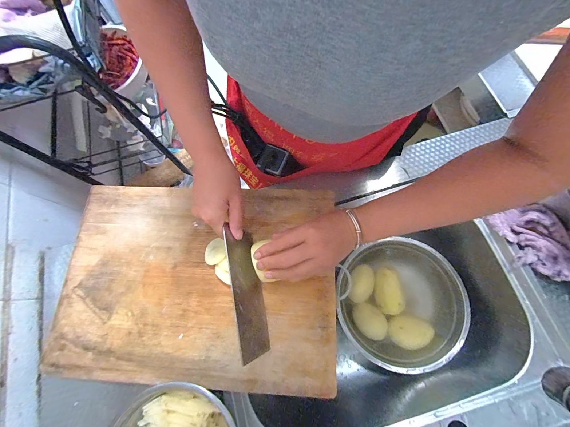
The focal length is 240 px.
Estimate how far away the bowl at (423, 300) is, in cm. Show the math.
Edges: (401, 236), (402, 374)
True size ≈ 29.6 cm
Size in the image = √((402 - 401)² + (374 - 236)²) = 138 px
Distance = focal length · true size / size in the image = 240 · 29.6 / 138 = 51.5 cm
